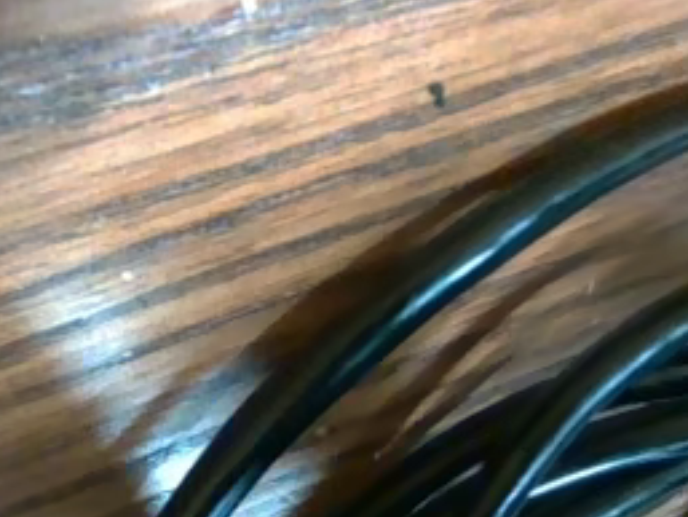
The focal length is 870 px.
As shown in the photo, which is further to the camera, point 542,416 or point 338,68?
point 542,416

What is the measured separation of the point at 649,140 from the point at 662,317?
2.1 centimetres

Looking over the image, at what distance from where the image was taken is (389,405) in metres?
0.08

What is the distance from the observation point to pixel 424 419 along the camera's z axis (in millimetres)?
86

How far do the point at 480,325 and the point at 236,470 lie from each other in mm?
26

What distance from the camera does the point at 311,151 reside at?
0.204ft

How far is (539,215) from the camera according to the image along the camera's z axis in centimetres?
7.3

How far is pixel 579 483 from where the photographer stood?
0.296ft

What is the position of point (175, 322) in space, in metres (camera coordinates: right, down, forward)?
(-0.013, 0.005, 0.066)

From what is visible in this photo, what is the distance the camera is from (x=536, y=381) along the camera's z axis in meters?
0.09

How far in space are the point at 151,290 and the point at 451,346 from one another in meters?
0.03

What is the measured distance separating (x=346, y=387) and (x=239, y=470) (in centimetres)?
1.2

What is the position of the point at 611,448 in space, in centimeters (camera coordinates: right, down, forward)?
(2.8, 2.0, 8.9)

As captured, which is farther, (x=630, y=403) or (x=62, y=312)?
(x=630, y=403)

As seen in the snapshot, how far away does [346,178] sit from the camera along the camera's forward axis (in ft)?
0.21

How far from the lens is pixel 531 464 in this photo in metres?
0.08

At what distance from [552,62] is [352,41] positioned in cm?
1.7

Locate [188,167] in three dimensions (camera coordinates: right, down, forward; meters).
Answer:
(-0.010, -0.006, 0.059)

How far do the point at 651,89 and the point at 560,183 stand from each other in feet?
0.04

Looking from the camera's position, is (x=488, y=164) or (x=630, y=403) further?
(x=630, y=403)

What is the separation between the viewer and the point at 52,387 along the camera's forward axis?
6.4 cm
